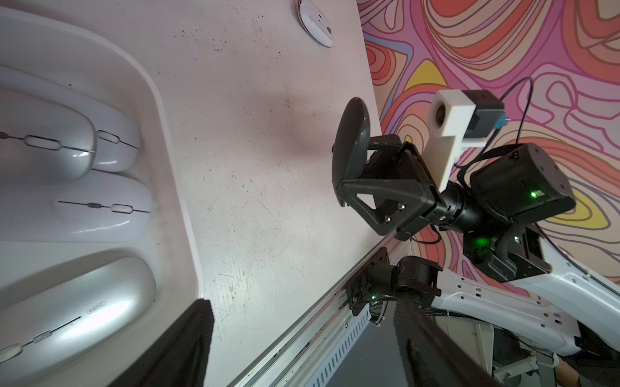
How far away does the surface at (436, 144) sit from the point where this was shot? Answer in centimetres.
about 23 cm
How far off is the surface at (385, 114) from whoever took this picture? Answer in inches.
about 29 in
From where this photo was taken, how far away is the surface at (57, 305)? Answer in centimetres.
about 16 cm
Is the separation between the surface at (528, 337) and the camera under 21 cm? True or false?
false
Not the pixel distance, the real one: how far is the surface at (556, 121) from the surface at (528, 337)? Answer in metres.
about 0.44 m
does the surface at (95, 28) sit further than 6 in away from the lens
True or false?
true
